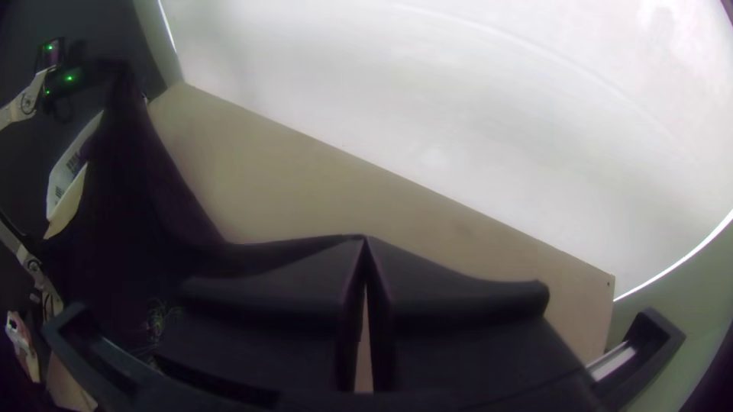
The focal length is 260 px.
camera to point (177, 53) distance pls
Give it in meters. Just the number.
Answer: 0.816
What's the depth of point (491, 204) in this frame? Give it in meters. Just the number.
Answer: 0.504
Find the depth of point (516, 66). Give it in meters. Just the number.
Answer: 0.293
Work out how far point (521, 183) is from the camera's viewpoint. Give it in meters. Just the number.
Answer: 0.424
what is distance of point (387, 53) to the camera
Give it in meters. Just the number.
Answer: 0.394
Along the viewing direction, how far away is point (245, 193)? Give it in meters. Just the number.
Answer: 0.390
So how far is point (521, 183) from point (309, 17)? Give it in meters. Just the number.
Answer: 0.495
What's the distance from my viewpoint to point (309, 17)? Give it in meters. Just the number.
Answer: 0.412
